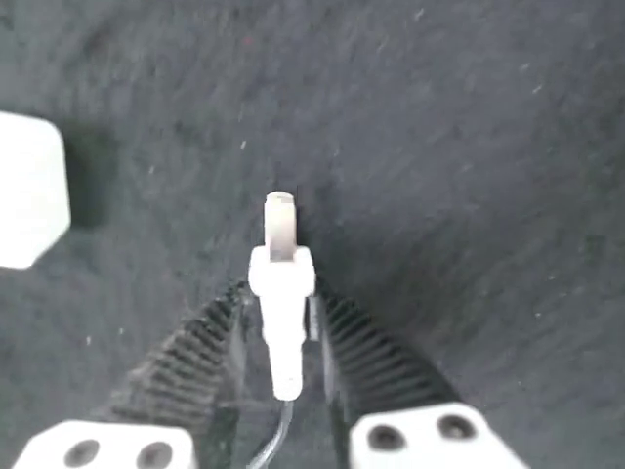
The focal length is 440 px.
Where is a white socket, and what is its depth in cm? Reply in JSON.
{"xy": [29, 200], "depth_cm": 9.7}
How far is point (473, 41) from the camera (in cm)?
9.6
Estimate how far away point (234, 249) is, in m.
0.117
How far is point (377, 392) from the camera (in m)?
0.086
